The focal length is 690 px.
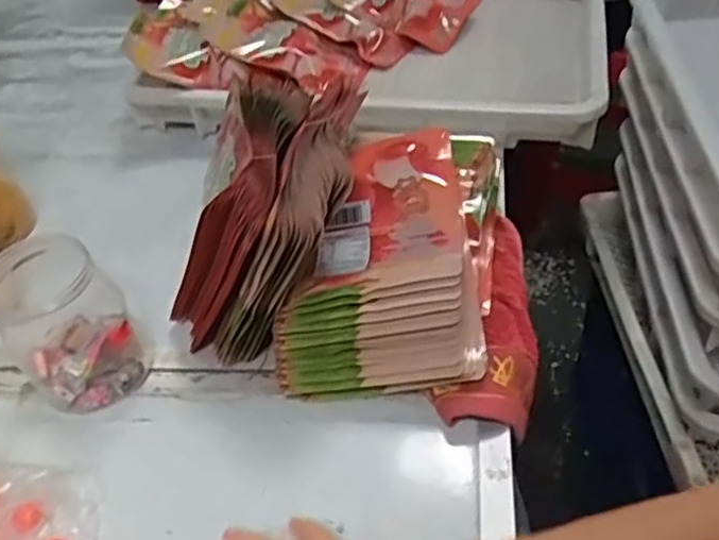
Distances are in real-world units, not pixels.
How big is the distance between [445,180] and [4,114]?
2.417 ft

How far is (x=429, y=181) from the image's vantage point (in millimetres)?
650

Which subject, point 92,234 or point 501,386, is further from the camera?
point 92,234

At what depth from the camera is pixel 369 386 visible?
563 millimetres

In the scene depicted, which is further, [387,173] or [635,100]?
[635,100]

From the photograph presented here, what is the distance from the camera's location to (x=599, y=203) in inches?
39.69

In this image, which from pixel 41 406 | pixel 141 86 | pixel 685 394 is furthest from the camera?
pixel 141 86

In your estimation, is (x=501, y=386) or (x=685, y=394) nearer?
(x=501, y=386)

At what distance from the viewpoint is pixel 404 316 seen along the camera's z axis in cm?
54.7

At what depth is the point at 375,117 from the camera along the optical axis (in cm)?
82.9

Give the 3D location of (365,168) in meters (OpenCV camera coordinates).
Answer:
(0.006, -0.098, 0.671)

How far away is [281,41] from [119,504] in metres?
0.626

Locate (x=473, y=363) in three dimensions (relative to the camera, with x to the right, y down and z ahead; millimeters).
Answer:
(93, 76, 562)

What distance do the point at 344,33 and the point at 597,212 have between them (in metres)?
0.453

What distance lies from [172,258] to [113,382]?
6.36 inches

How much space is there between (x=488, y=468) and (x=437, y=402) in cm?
6.7

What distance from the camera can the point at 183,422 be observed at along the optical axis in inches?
22.91

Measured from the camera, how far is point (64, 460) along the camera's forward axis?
0.570 m

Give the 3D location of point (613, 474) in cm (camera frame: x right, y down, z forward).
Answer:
(38.3, 30.9, 102.4)

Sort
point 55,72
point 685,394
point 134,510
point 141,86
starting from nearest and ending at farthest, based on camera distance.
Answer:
point 134,510 < point 685,394 < point 141,86 < point 55,72

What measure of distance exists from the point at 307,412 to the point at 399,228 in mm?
189

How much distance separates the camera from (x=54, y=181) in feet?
2.952

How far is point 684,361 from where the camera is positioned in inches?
27.33
